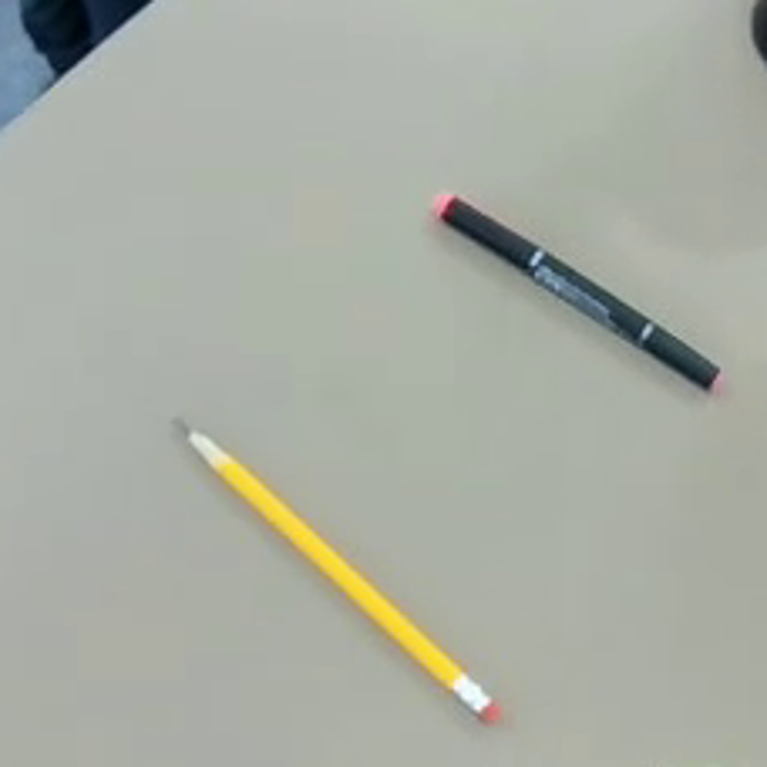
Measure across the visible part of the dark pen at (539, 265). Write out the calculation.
Real size ≈ 13.6 cm
Edges: (436, 198), (721, 384)
Size in the image = √((721 − 436)² + (384 − 198)²) = 340 px
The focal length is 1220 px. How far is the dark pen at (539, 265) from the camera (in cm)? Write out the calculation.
Depth = focal length × real size ÷ size in the image = 1220 × 13.6 ÷ 340 = 48.8 cm
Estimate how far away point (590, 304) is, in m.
0.468
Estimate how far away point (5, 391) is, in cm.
46.9
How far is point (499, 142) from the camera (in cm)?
50.3
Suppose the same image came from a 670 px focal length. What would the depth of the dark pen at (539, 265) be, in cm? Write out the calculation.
Depth = focal length × real size ÷ size in the image = 670 × 13.6 ÷ 340 = 26.8 cm
